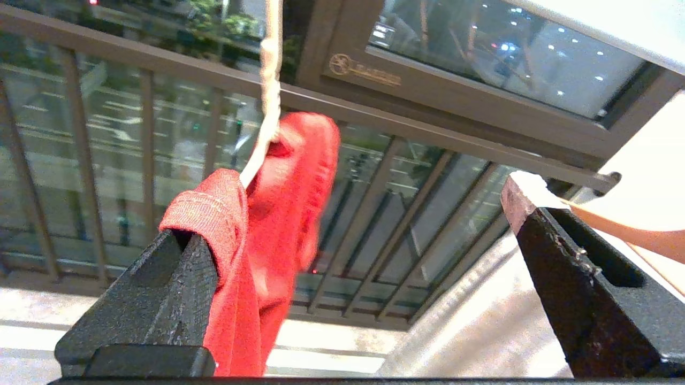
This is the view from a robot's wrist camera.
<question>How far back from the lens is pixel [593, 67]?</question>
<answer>I'd say 75.7 centimeters.</answer>
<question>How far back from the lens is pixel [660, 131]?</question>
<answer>I'd say 80.6 centimeters.</answer>
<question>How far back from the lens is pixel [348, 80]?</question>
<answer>I'd say 70.5 centimeters.</answer>
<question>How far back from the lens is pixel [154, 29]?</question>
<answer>I'd say 61.6 centimeters.</answer>
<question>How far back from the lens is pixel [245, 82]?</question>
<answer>I'd say 64.8 centimeters.</answer>
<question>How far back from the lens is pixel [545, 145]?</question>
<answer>I'd say 84.3 centimeters.</answer>
